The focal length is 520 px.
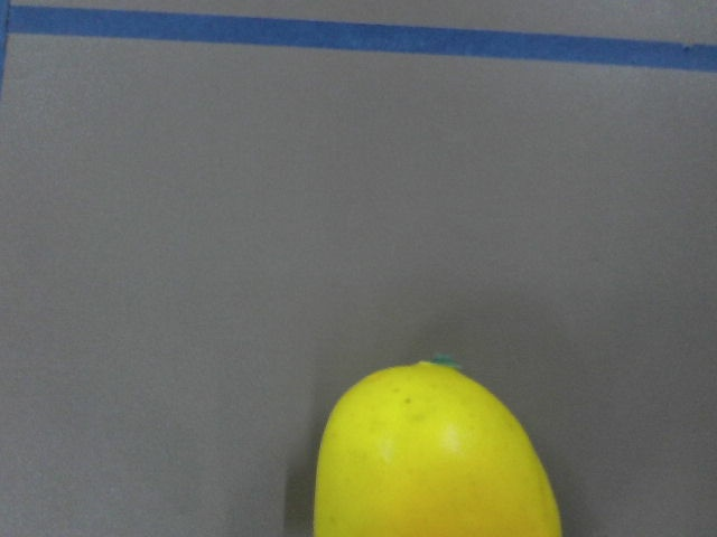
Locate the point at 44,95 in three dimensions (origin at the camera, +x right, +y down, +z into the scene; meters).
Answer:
(-0.107, -0.060, 0.176)

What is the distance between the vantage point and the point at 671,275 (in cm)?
17.3

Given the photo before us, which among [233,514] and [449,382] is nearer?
[449,382]

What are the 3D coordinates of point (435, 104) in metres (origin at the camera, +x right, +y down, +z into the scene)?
(0.026, -0.057, 0.177)

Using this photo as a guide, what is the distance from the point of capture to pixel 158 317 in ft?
0.560

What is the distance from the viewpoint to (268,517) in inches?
6.53

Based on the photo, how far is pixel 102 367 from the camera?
16.9cm

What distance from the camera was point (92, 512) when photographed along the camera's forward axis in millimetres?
166

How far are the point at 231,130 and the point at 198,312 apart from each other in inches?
2.45

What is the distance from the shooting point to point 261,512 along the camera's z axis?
0.166 m

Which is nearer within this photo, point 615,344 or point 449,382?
point 449,382

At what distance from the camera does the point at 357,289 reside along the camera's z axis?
172mm

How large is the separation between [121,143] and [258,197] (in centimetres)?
5.0

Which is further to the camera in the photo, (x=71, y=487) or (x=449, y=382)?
(x=71, y=487)

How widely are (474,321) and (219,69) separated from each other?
0.398 feet

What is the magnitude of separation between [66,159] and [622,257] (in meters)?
0.189

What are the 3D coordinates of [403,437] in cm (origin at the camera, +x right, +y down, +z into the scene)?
(1.0, 3.9, 12.0)

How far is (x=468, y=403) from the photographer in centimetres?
12.7

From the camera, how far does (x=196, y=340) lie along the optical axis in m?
0.170

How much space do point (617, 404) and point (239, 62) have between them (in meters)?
0.171

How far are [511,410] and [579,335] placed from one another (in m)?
0.033
